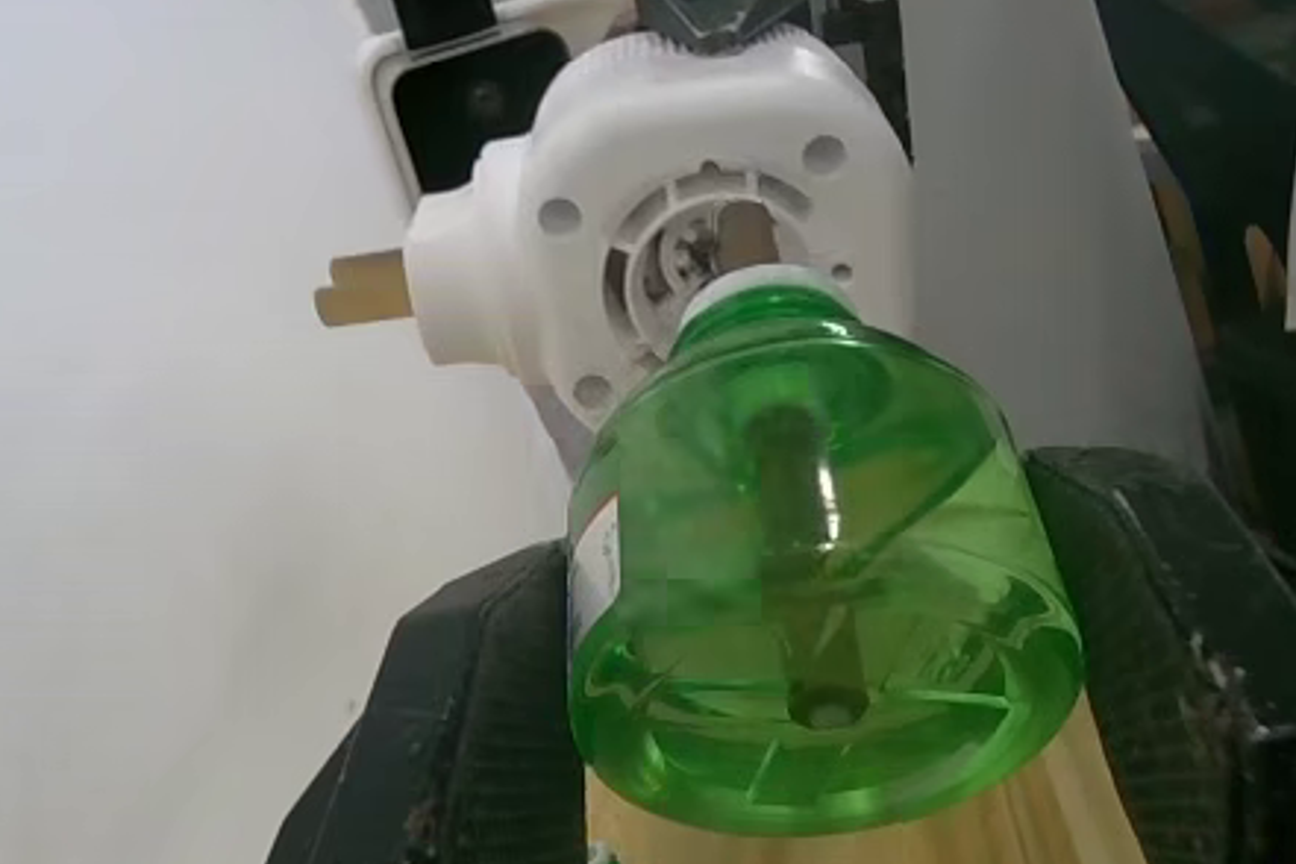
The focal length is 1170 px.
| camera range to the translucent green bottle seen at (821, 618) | 90 mm |
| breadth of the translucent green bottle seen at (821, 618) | 39 mm |
